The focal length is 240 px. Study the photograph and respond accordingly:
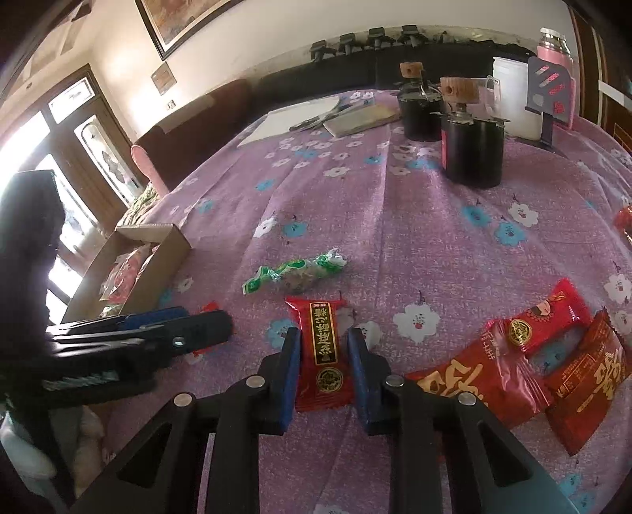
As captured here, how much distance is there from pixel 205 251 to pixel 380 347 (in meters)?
0.194

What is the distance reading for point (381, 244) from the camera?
0.162 metres

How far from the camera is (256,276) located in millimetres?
166

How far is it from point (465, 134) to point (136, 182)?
138.09 inches

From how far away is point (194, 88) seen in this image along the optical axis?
1.478 metres

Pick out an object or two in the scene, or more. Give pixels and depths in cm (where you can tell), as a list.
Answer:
- pink flask (553,43)
- long red snack bar (322,352): 11.3 cm
- cardboard box (166,253): 20.8 cm
- green wrapped snack (294,273): 15.4 cm

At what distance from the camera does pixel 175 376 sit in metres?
0.147

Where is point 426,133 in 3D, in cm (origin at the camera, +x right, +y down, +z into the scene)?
(12.0, -16.0, 23.1)

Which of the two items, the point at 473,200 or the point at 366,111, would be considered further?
the point at 366,111

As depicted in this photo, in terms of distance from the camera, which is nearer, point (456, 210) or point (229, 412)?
point (229, 412)

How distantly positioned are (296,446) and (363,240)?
5.37 inches

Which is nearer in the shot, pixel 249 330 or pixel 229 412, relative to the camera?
pixel 229 412

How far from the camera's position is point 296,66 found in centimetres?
112.6

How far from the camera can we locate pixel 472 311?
0.380 feet

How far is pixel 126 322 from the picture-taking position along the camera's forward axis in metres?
0.125

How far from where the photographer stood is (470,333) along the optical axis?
11.0cm

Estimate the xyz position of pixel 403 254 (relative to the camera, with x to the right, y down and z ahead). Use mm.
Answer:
(53, -11, 151)

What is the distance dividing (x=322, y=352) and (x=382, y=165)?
18.5cm
